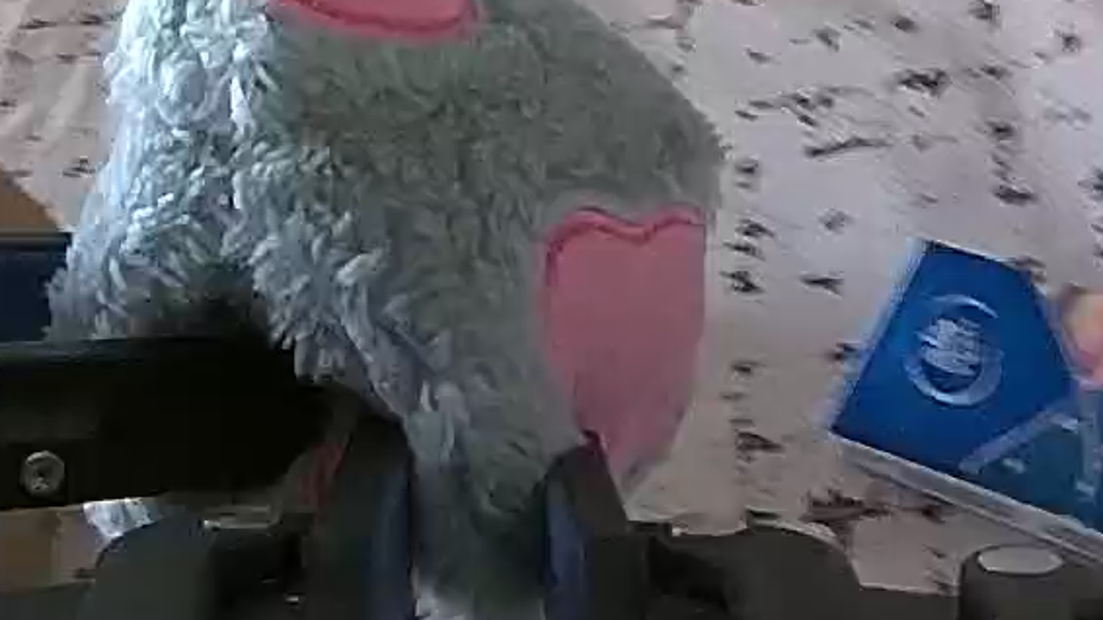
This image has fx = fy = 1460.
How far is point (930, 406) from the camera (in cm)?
28.0
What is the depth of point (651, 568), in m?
0.099
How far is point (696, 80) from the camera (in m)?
0.399
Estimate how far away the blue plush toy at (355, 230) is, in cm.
15.0
